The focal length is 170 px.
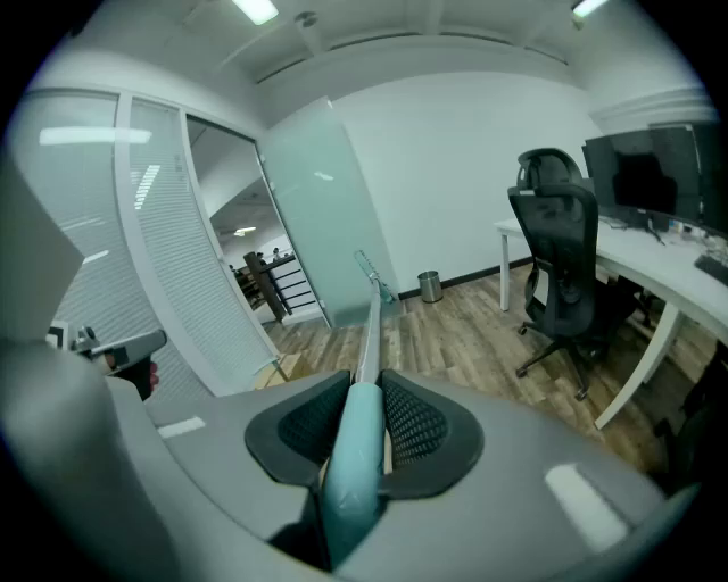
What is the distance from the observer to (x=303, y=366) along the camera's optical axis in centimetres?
93.6

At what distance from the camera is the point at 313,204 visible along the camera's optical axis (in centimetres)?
150.7

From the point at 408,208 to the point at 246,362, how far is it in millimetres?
1932

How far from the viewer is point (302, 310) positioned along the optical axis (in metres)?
2.620

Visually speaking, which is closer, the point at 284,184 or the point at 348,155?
the point at 348,155

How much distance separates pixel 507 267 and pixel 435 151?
4.443 feet

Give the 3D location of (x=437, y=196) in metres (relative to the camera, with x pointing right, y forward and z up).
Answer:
(0.730, 1.610, 0.966)

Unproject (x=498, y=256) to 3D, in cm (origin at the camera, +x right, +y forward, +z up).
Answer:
(157.1, 175.1, 37.5)

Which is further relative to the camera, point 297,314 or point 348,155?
point 297,314

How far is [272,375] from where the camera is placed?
82.9 cm

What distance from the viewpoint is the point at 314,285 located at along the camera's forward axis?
1.862 m

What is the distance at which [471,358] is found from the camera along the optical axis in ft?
3.345

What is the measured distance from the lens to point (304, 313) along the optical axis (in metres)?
2.554

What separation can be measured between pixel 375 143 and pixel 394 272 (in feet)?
4.721

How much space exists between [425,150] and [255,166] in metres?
2.061

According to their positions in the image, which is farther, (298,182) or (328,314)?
(328,314)

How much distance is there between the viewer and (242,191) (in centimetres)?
187.6
